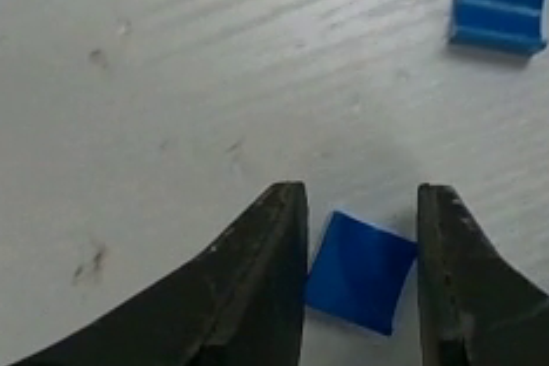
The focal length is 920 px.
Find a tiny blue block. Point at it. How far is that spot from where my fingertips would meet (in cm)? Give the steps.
Where the fingertips would meet: pixel (375, 204), depth ≈ 14.9 cm
Tiny blue block: pixel (362, 266), depth ≈ 15.5 cm
Forward = object depth − fingertip depth = 15.5 − 14.9 = 0.6 cm
Right of the fingertips ≈ -0.2 cm
Down from the fingertips ≈ 1.1 cm
Distance = √(forward² + right² + down²) = √(0.6² + (-0.2)² + 1.1²) = 1.3 cm
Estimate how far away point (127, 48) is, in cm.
15.6
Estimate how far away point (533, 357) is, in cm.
7.9
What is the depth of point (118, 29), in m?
0.16
